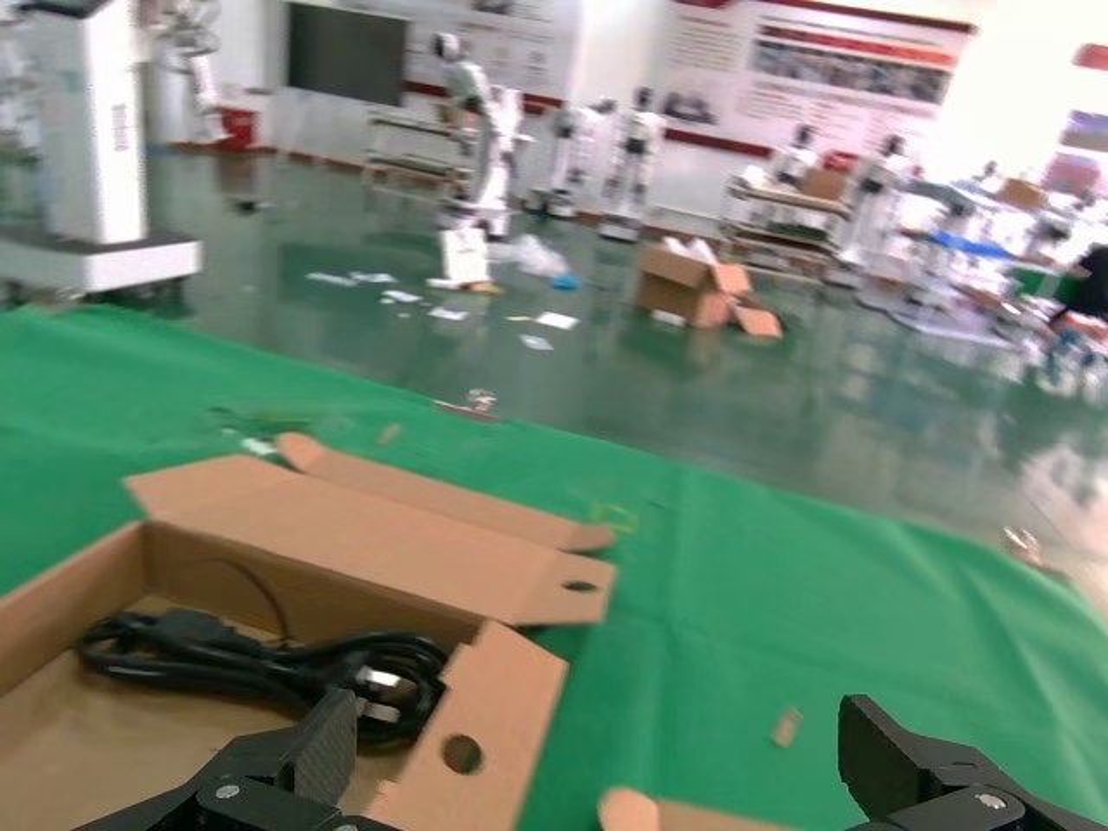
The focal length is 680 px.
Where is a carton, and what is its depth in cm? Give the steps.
Position in the image: (679, 284)
Opposite edges: (640, 277), (731, 299)
Size in pixels = √((731 - 640)² + (299 - 277)²) = 94 px
True size ≈ 59.1 cm
Distance from the camera = focal length · true size / size in pixels = 680 · 59.1 / 94 = 427.5 cm
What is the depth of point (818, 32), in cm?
507.2
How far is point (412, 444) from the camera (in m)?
0.665
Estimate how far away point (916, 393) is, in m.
4.029
